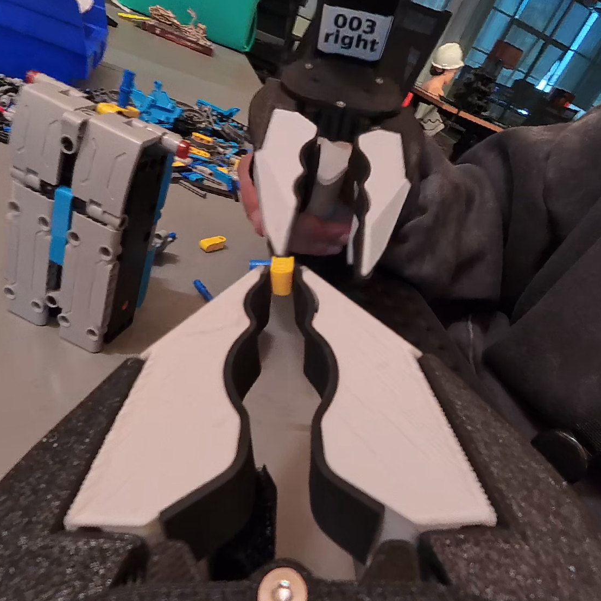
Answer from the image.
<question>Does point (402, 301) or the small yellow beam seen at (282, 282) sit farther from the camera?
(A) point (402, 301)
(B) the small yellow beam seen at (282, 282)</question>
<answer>(A)</answer>
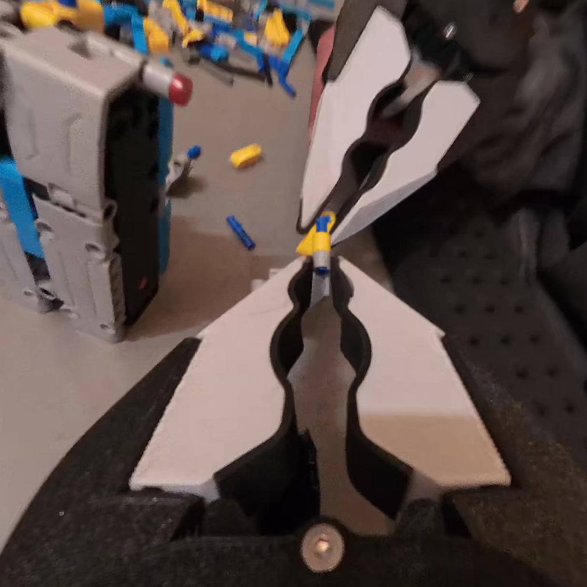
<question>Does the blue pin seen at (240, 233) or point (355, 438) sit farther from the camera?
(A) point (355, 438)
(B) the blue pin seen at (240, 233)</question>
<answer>(B)</answer>
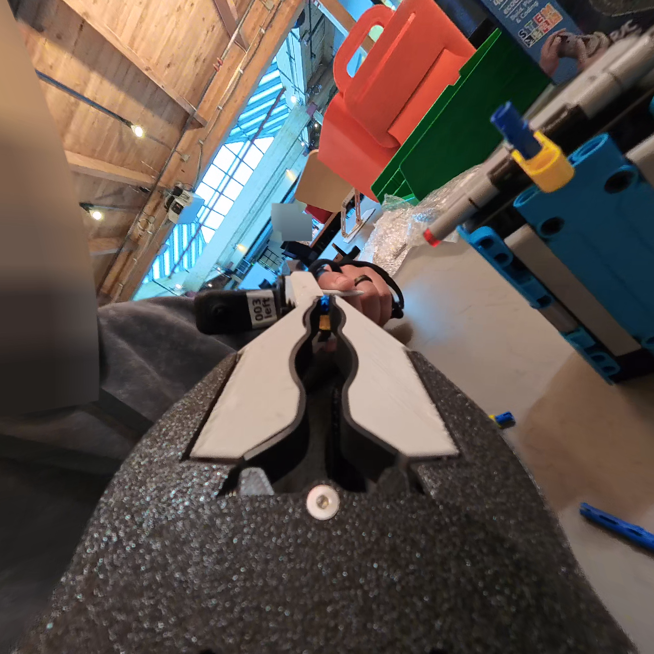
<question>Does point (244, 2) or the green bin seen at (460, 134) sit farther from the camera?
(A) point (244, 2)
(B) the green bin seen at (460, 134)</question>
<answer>(A)</answer>
